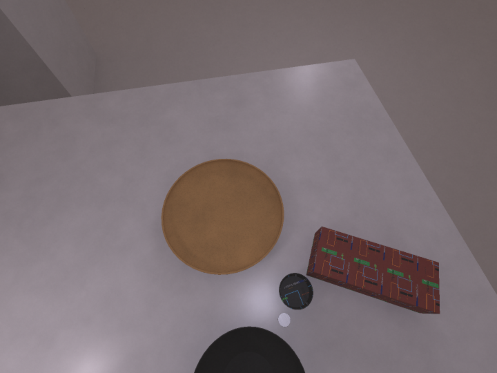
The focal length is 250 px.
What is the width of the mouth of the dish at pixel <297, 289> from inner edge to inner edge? 6 centimeters
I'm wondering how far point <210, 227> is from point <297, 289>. 22 centimeters
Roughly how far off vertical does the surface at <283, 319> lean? 90 degrees
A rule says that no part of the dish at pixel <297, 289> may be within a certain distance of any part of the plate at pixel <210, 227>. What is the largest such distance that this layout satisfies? 5 centimeters
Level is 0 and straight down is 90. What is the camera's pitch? 64 degrees
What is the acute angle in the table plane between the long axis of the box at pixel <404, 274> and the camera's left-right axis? 18 degrees
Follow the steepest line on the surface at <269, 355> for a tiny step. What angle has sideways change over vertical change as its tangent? 56 degrees
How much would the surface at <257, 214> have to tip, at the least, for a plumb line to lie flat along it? 90 degrees
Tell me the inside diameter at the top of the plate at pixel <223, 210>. 26 centimeters
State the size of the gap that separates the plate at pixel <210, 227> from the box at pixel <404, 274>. 7 centimeters
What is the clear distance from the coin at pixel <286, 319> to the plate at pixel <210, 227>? 10 centimeters
